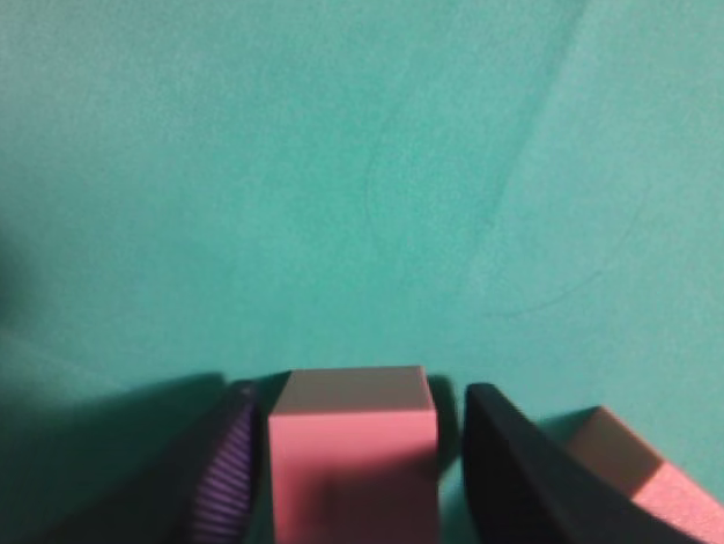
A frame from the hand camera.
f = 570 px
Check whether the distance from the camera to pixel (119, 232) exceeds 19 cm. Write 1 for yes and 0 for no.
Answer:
0
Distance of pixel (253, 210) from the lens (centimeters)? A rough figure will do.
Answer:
13 cm
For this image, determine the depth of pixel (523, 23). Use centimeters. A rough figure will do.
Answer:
12 cm
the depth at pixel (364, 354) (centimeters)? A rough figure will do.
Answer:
13 cm
